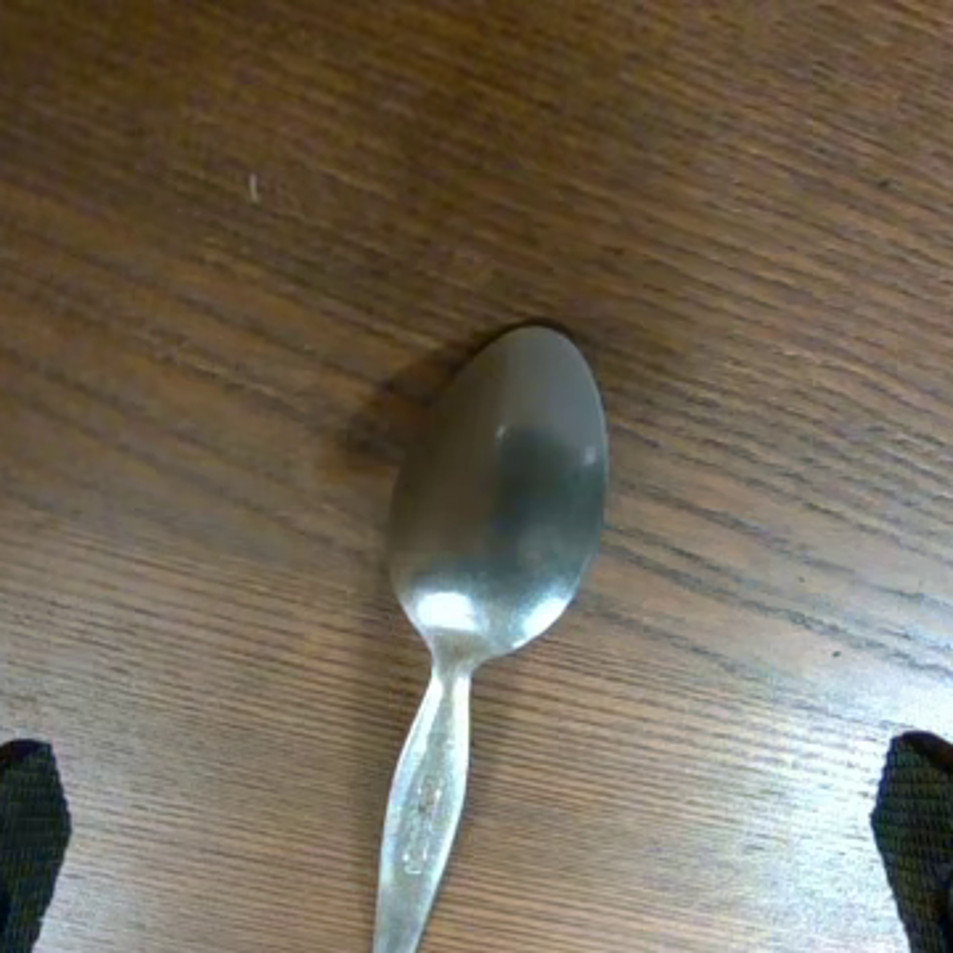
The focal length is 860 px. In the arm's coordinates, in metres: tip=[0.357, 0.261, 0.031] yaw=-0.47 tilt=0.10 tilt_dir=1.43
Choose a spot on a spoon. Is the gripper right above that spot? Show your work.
Spoon: at (506, 467)
Spot straight below the gripper: (476, 658)
Error right in the image ≈ 0.003 m
Error up in the image ≈ 0.026 m
Image right, in the arm's axes = (cos(yaw), sin(yaw)) = (cos(-0.47), sin(-0.47)) = (0.892, -0.453)
Image up, in the arm's axes = (-sin(yaw), cos(yaw)) = (0.453, 0.892)
Move = error right × image right + error up × image up = 0.003 × (0.892, -0.453) + 0.026 × (0.453, 0.892) = (0.014, 0.022) m
New position = tip + move = (0.357, 0.261) + (0.014, 0.022) = (0.371, 0.283) m
Distance to move = √(0.014² + 0.022²) = 0.026 m
Lined up (within 0.02 m)? 0.026 ≥ 0.02, so no
